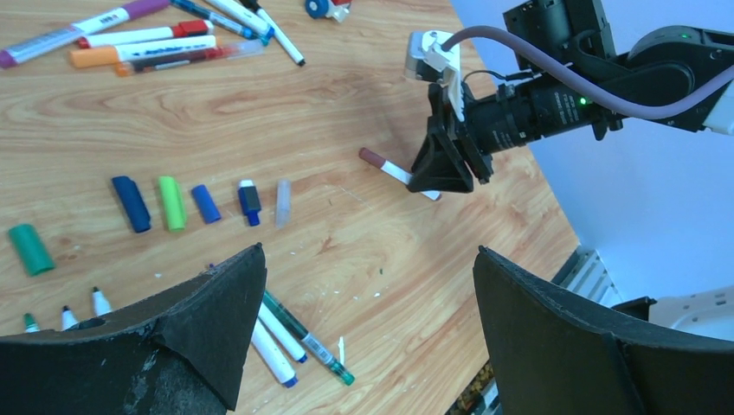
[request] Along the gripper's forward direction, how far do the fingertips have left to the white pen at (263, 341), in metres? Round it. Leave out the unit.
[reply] 0.02
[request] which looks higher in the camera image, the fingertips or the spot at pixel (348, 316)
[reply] the fingertips
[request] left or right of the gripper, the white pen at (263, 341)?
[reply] left
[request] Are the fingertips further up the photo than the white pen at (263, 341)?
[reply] yes
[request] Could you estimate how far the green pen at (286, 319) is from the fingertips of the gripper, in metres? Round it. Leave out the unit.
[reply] 0.18
